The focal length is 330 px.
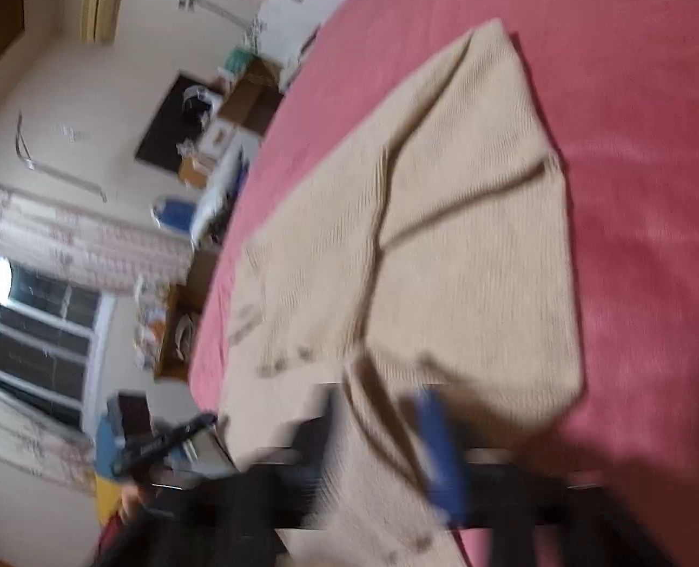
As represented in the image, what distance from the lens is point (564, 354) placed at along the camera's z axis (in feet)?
0.404

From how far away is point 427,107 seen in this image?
273 millimetres

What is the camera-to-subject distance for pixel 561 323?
5.08 inches

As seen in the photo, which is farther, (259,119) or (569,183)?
(259,119)

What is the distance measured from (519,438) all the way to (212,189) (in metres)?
1.677

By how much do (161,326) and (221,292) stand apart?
127.1 centimetres

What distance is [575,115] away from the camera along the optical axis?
15.2 centimetres

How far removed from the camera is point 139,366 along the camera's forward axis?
72.22 inches

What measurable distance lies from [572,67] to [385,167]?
188 millimetres

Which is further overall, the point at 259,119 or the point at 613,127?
the point at 259,119

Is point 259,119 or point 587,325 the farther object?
point 259,119

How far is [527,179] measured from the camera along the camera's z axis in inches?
6.66

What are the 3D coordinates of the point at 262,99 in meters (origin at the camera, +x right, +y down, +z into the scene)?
(-0.711, -1.454, 2.279)

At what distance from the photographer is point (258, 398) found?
14.82 inches

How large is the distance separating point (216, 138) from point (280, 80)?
1.956ft

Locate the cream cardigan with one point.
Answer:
(433,242)

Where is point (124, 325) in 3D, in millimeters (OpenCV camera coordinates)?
(-1563, 255, 1904)

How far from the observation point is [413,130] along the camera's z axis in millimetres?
285
